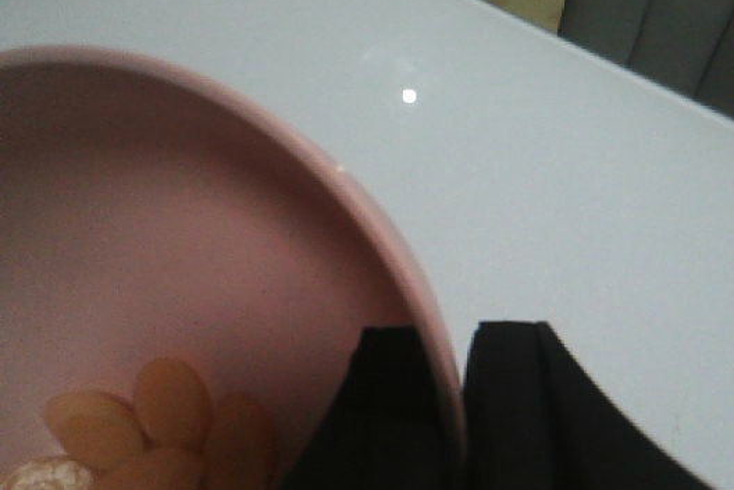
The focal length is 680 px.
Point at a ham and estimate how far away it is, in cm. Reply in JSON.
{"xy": [141, 443], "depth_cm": 15.6}
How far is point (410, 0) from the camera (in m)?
0.679
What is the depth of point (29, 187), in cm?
13.8
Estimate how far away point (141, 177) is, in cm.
14.4
